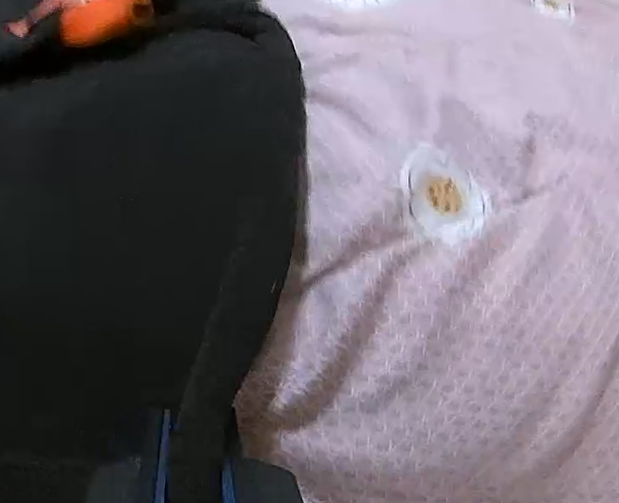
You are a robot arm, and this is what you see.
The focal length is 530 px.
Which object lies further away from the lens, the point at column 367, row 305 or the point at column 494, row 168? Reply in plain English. The point at column 494, row 168 is more distant.
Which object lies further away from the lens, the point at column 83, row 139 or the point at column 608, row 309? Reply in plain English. The point at column 83, row 139 is more distant.
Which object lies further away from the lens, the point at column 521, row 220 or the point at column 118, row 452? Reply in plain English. The point at column 521, row 220 is more distant.
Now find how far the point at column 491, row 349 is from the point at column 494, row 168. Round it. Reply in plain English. The distance is about 7 cm.
